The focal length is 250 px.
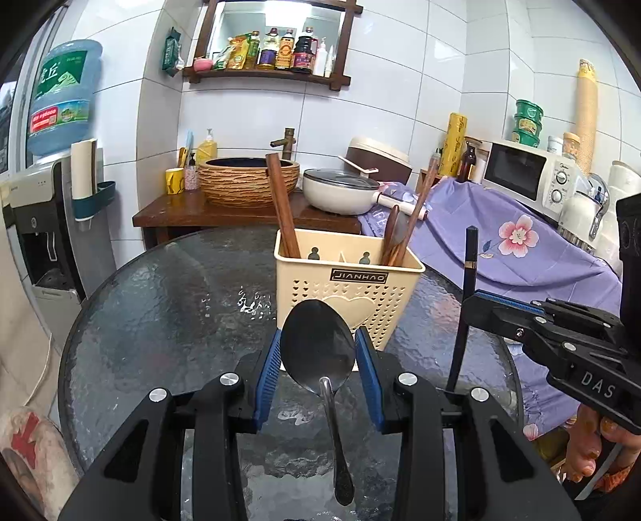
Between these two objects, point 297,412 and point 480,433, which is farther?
point 297,412

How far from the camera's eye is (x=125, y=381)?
205 mm

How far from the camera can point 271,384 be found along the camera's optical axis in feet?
0.290

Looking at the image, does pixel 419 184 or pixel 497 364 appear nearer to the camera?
pixel 497 364

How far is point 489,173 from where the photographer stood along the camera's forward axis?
0.846 metres

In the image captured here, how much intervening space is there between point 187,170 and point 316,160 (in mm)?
607

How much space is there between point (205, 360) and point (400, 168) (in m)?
1.014

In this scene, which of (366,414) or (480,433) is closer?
(480,433)

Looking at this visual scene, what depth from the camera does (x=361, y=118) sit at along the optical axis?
1.033 m

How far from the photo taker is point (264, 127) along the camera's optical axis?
3.218 ft

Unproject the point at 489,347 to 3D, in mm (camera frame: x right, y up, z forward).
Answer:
(308, -141, 353)

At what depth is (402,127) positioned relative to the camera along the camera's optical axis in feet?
3.549

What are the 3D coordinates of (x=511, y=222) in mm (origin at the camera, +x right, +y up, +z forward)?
(678, 167, 666)

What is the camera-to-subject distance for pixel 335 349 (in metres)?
0.120

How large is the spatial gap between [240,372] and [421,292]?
0.464 meters

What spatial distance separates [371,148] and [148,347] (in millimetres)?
996

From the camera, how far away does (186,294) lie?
371 millimetres

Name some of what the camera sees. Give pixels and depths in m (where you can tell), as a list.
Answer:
- purple floral cloth (521, 249): 0.605 m
- woven basin (248, 180): 0.703 m
- white pan (341, 196): 0.773 m
- cream utensil basket (347, 293): 0.224 m
- glass table (160, 321)
- wooden counter (192, 213): 0.706 m
